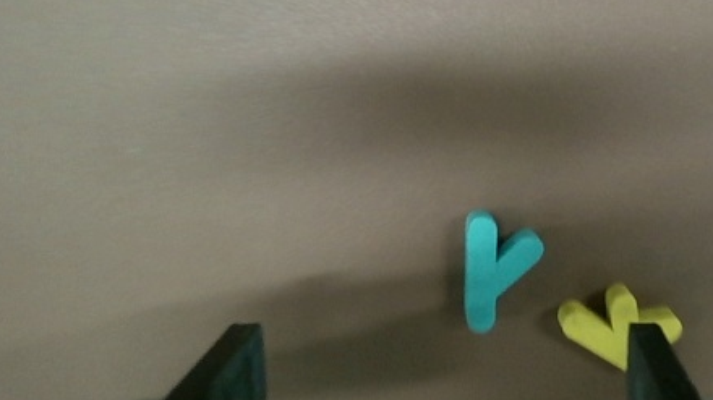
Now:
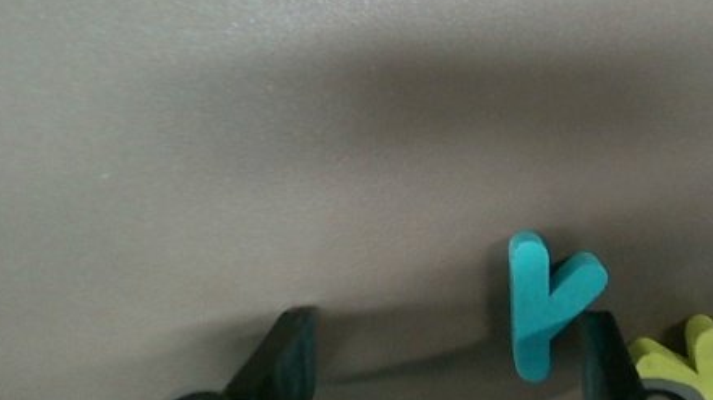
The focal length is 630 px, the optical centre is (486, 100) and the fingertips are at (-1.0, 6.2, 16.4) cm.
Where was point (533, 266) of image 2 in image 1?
[485, 238]
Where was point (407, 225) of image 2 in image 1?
[383, 201]
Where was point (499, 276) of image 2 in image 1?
[456, 243]
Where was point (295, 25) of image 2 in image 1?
[300, 34]
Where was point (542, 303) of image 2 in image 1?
[490, 268]
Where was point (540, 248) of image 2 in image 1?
[491, 224]
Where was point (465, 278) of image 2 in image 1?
[428, 245]
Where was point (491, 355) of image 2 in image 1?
[447, 307]
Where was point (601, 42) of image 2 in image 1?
[547, 60]
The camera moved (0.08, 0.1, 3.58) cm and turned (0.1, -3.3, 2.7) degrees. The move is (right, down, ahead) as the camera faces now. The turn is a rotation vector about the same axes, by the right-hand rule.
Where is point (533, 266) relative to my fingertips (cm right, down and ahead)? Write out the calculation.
Match in image 1: (485, 238)
Lens distortion: small
Without the rotation = (485, 238) rotated by (-0.1, 3.3, -2.7) degrees = (528, 238)
Parallax in y = 238 - 266 = -28 px
Pixels from centre = 238 - 100 = 138 px
Depth = (focal length * move down - pixels from centre * move ahead) / parallax = (630 * 0.1 - 138 * 3.58) / (-28) = (63 - 494.04) / (-28) = -431.04 / (-28) = 15.4 cm
Right of the camera = (x - centre x) * depth / focal length = (533 - 486) * 15.4 / 630 = 1.1 cm
Down from the camera = (y - centre y) * depth / focal length = (266 - 100) * 15.4 / 630 = 4.1 cm
From the fingertips = (right, down, depth) - fingertips = (1.1, 4.1, 15.4) - (-1.0, 6.2, 16.4) = (2.1, -2.1, -1.0) cm
Between the fingers? no
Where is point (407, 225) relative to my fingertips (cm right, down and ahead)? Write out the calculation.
Match in image 1: (383, 201)
Lens distortion: small
Without the rotation = (383, 201) rotated by (-0.1, 3.3, -2.7) degrees = (425, 205)
Parallax in y = 205 - 225 = -20 px
Pixels from centre = 205 - 100 = 105 px
Depth = (focal length * move down - pixels from centre * move ahead) / parallax = (630 * 0.1 - 105 * 3.58) / (-20) = (63 - 375.9) / (-20) = -312.9 / (-20) = 15.6 cm
Right of the camera = (x - centre x) * depth / focal length = (407 - 486) * 15.6 / 630 = -2.0 cm
Down from the camera = (y - centre y) * depth / focal length = (225 - 100) * 15.6 / 630 = 3.1 cm
From the fingertips = (right, down, depth) - fingertips = (-2.0, 3.1, 15.6) - (-1.0, 6.2, 16.4) = (-1.0, -3.1, -0.8) cm
Between the fingers? no
